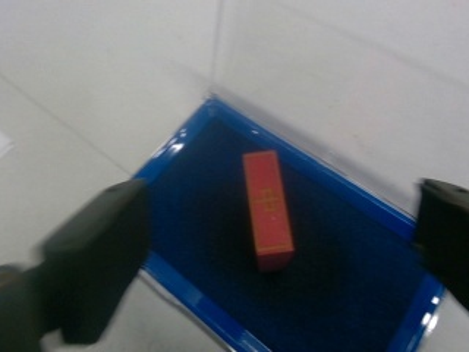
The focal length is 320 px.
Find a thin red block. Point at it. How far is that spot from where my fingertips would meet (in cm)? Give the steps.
Where the fingertips would meet: pixel (276, 194), depth ≈ 11.2 cm
Thin red block: pixel (274, 248), depth ≈ 8.8 cm
Ahead = object depth − fingertip depth = 8.8 − 11.2 = -2.4 cm
Right of the fingertips ≈ -0.2 cm
Down from the fingertips ≈ 1.4 cm
Straight-line distance = √(ahead² + right² + down²) = √((-2.4)² + (-0.2)² + 1.4²) = 2.8 cm
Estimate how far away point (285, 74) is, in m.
0.186
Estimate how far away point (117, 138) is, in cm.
17.4
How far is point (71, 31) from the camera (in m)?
0.210
